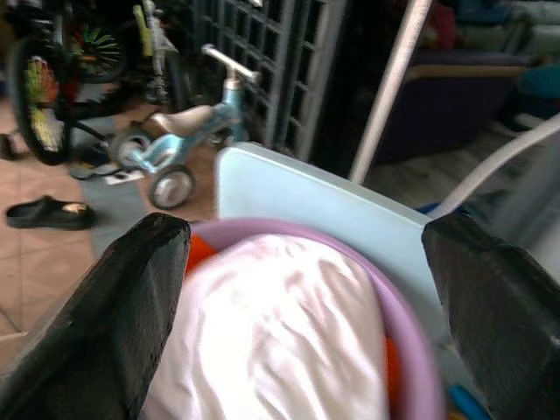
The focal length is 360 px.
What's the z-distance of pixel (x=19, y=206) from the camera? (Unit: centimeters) 108.1 centimeters
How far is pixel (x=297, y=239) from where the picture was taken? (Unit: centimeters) 44.3 centimeters
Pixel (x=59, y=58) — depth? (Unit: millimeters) 1263 millimeters
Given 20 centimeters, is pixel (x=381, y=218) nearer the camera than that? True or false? false
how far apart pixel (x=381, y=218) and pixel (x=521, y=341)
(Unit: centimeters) 37.1 centimeters
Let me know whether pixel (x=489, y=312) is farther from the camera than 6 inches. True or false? false
